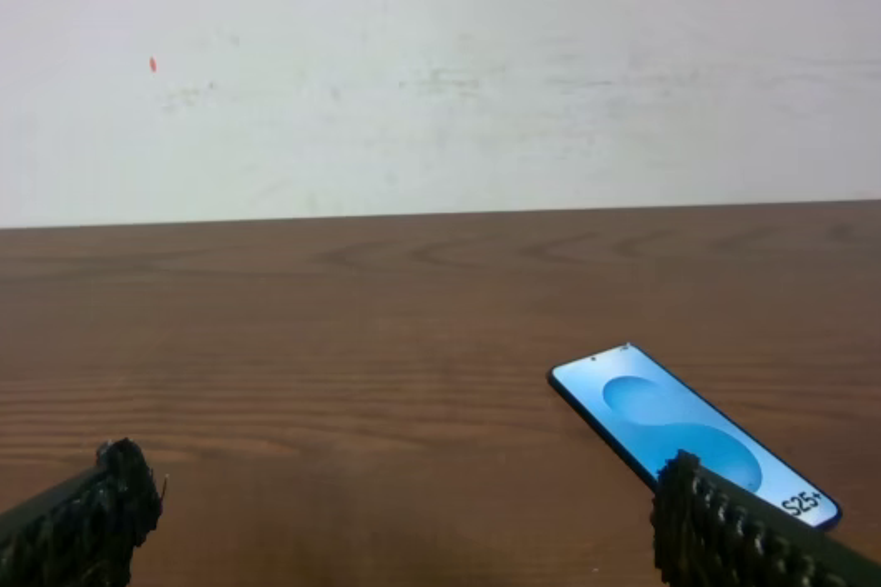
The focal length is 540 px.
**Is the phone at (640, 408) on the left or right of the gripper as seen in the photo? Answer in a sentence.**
From the hand's current position, the phone at (640, 408) is to the right.

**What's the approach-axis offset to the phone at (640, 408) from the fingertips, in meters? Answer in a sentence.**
The remaining forward travel before the fingers are even with the phone at (640, 408) is 0.200 meters.

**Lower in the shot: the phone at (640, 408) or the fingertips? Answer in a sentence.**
In the shot, the fingertips appear lower than the phone at (640, 408).

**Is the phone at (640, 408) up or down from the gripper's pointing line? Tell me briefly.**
The gripper should go down.

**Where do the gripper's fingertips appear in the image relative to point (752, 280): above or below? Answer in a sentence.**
The gripper's fingertips appear below point (752, 280) in the image.

